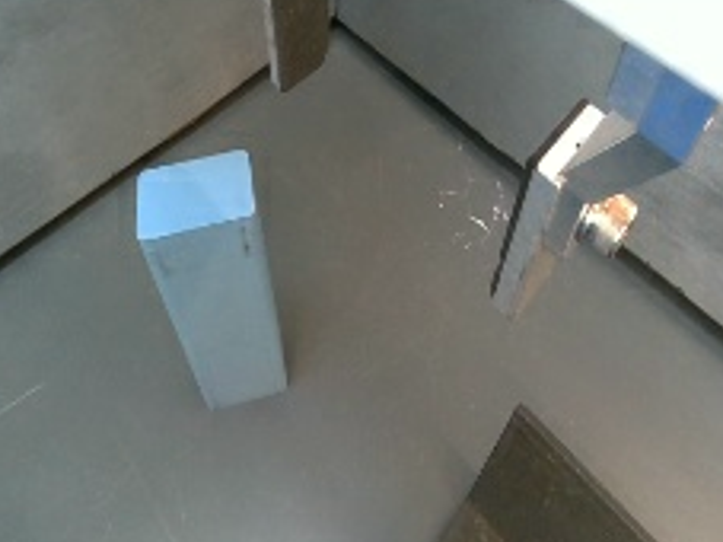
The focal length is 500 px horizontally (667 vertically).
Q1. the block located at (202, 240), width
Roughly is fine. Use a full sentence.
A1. The span of the block located at (202, 240) from edge to edge is 4 centimetres.

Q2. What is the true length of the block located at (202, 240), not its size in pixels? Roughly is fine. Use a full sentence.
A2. Based on the photo, the length of the block located at (202, 240) is estimated at 10 centimetres.

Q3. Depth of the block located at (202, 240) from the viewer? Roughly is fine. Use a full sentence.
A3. The camera is separated from the block located at (202, 240) by 17 centimetres.

